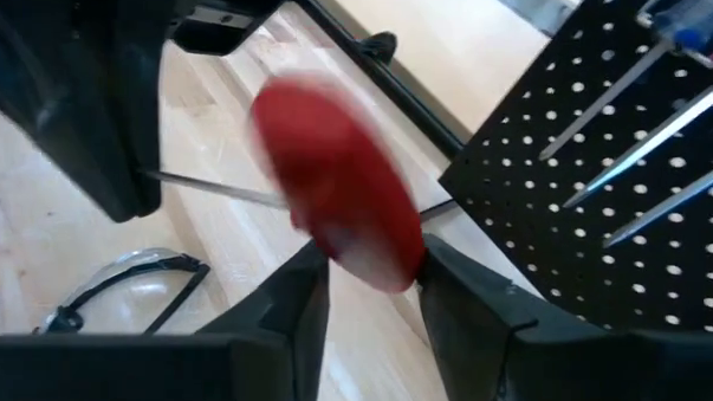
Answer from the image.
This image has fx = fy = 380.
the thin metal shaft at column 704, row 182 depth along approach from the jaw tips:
121 mm
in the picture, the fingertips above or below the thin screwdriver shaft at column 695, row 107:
Below
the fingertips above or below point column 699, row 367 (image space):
Above
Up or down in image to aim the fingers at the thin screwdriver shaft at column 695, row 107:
Up
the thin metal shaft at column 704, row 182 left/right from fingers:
213 mm right
